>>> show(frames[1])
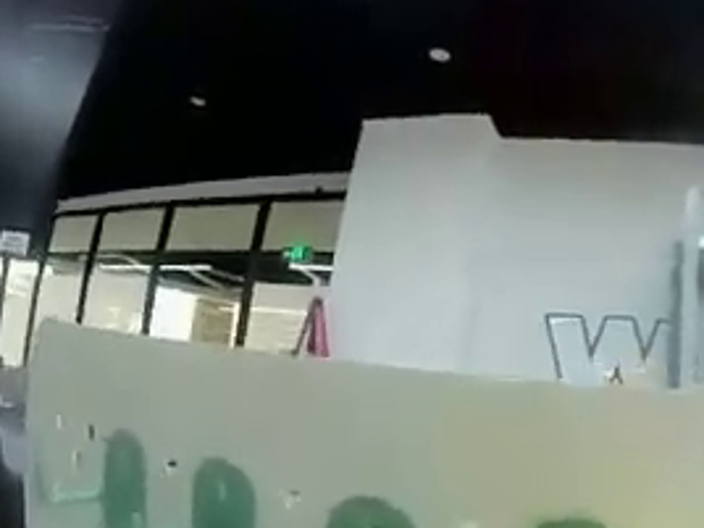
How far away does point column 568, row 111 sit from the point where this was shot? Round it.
9ft.

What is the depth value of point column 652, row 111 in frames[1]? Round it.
8ft.

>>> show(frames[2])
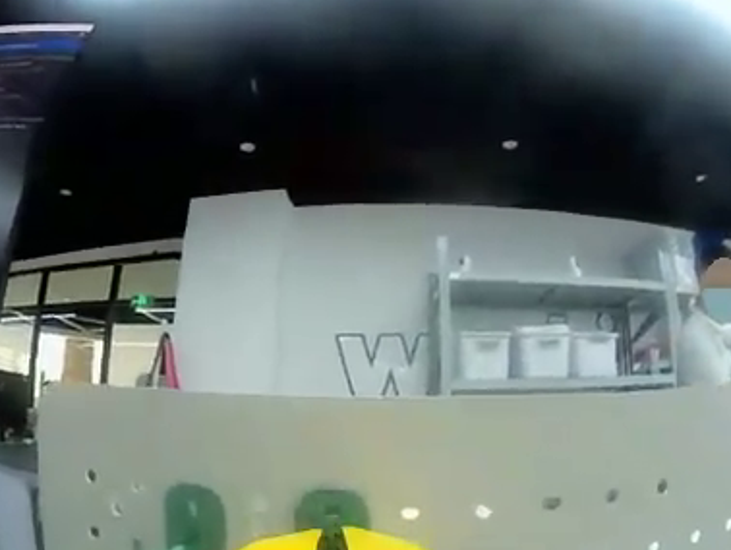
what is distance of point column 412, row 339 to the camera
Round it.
9ft.

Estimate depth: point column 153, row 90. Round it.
6ft.

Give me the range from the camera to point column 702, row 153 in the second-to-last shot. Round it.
8ft.

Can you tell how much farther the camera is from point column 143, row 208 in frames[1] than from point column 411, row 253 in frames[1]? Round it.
7ft.

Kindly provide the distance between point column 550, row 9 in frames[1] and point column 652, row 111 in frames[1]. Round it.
3ft.

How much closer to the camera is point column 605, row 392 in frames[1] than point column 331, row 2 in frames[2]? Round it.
5ft.

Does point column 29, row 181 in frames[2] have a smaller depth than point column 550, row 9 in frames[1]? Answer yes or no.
Yes.

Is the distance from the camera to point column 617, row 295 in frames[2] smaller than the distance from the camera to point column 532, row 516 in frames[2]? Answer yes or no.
No.

